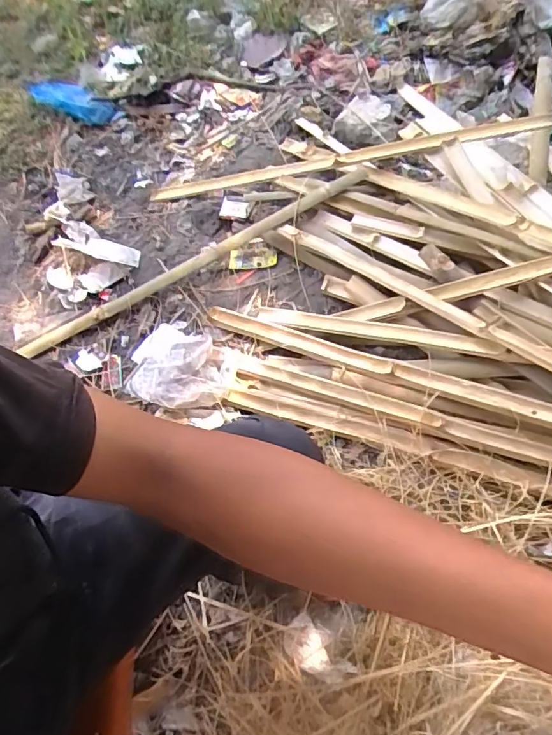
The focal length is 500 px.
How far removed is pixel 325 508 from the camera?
27.1 cm

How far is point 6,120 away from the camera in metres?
1.29

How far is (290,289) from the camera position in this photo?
1.07m

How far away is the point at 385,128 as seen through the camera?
3.951 ft

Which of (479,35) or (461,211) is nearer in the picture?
(461,211)

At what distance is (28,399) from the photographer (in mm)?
279

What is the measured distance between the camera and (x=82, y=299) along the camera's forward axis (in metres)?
1.06

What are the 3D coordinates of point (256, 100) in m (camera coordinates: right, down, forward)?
(-0.050, -0.688, 1.294)

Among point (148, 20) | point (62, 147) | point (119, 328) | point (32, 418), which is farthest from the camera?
point (148, 20)

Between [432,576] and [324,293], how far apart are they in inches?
33.38

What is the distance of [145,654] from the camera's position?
2.523ft

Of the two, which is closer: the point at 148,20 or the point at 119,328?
the point at 119,328

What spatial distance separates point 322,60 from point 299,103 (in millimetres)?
164

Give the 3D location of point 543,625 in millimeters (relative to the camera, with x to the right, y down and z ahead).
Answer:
(108, 104, 204)

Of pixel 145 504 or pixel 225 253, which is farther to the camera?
pixel 225 253

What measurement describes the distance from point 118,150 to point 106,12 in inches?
19.75

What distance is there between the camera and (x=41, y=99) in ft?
4.16

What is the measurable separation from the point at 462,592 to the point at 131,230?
1.10 m

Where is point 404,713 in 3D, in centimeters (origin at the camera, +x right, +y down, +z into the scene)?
(16.8, 45.3, 65.8)

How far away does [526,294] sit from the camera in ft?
3.05

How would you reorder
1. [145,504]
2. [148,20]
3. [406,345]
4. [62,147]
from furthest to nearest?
[148,20]
[62,147]
[406,345]
[145,504]

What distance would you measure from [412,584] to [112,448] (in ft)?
0.59

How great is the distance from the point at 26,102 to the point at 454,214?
1.12 m
